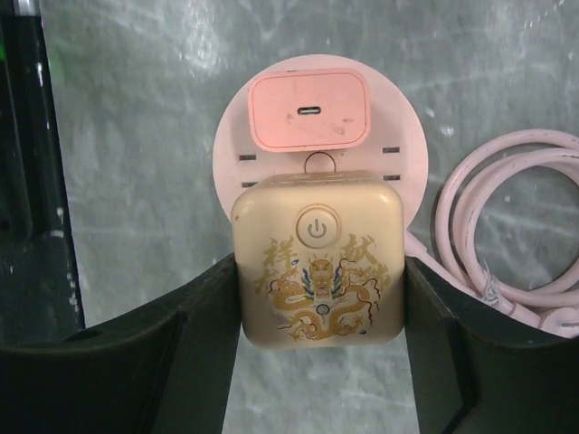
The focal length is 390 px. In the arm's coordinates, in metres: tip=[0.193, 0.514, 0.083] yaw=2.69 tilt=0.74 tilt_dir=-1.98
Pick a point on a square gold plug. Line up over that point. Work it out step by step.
Square gold plug: pixel (317, 262)
Spot straight below the gripper: (326, 264)
Gap right in the picture ~ 0.000 m
Gap up in the picture ~ 0.008 m
Picture right, in the arm's axes = (cos(yaw), sin(yaw)) = (cos(2.69), sin(2.69)) = (-0.900, 0.436)
Picture up, in the arm's axes = (-sin(yaw), cos(yaw)) = (-0.436, -0.900)
Move = gap right * picture right + gap up * picture up = 0.000 * (-0.900, 0.436) + 0.008 * (-0.436, -0.900) = (-0.003, -0.007) m
Goal = tip + move = (0.193, 0.514) + (-0.003, -0.007) = (0.190, 0.507) m
Length of the move = sqrt((-0.003)**2 + (-0.007)**2) = 0.008 m
Lined up before the move (within 0.02 m)? 0.008 < 0.02, so yes
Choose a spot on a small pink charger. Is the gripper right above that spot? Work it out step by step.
Small pink charger: pixel (308, 110)
Spot straight below the gripper: (326, 264)
Gap right in the picture ~ -0.005 m
Gap up in the picture ~ 0.056 m
Picture right, in the arm's axes = (cos(yaw), sin(yaw)) = (cos(2.69), sin(2.69)) = (-0.900, 0.436)
Picture up, in the arm's axes = (-sin(yaw), cos(yaw)) = (-0.436, -0.900)
Move = gap right * picture right + gap up * picture up = -0.005 * (-0.900, 0.436) + 0.056 * (-0.436, -0.900) = (-0.020, -0.053) m
Goal = tip + move = (0.193, 0.514) + (-0.020, -0.053) = (0.173, 0.461) m
Length of the move = sqrt((-0.020)**2 + (-0.053)**2) = 0.057 m
Lined up (within 0.02 m)? 0.057 >= 0.02, so no
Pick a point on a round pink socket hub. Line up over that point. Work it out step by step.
Round pink socket hub: pixel (403, 136)
Spot straight below the gripper: (326, 264)
Gap right in the picture ~ 0.033 m
Gap up in the picture ~ 0.051 m
Picture right, in the arm's axes = (cos(yaw), sin(yaw)) = (cos(2.69), sin(2.69)) = (-0.900, 0.436)
Picture up, in the arm's axes = (-sin(yaw), cos(yaw)) = (-0.436, -0.900)
Move = gap right * picture right + gap up * picture up = 0.033 * (-0.900, 0.436) + 0.051 * (-0.436, -0.900) = (-0.052, -0.032) m
Goal = tip + move = (0.193, 0.514) + (-0.052, -0.032) = (0.141, 0.482) m
Length of the move = sqrt((-0.052)**2 + (-0.032)**2) = 0.061 m
Lined up before the move (within 0.02 m)? 0.061 >= 0.02, so no
